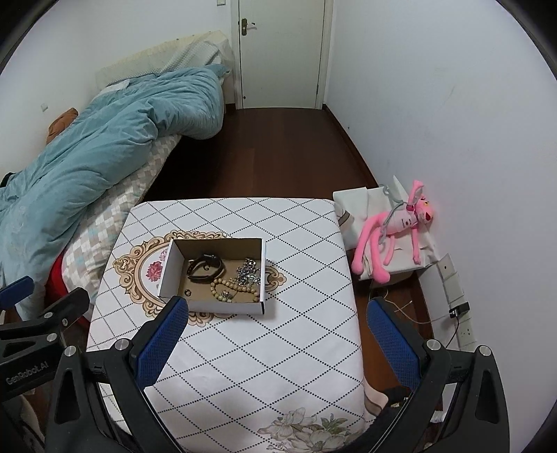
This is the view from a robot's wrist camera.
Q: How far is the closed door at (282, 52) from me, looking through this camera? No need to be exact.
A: 149 cm
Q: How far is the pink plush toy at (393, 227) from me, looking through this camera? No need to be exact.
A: 75 cm
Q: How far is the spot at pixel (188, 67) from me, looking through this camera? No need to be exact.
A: 140 cm
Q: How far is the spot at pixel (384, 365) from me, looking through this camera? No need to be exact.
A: 66 cm
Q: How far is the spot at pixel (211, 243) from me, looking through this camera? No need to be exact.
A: 38 cm
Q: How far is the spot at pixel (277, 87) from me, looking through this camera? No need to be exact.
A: 182 cm
